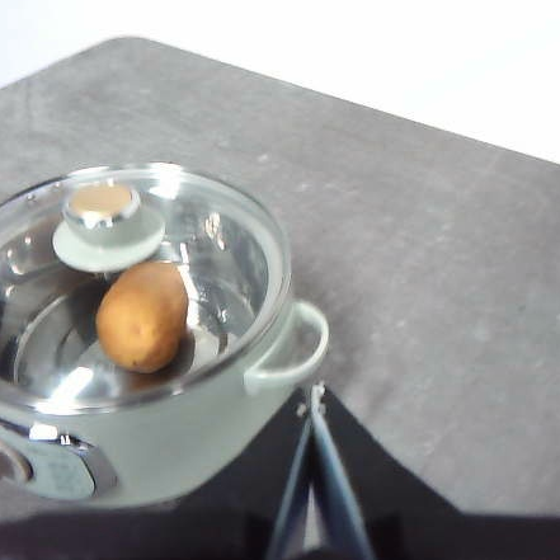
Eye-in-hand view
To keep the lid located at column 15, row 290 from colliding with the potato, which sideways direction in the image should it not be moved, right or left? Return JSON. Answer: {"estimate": "right"}
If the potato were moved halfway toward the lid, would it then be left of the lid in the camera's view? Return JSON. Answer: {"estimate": "no"}
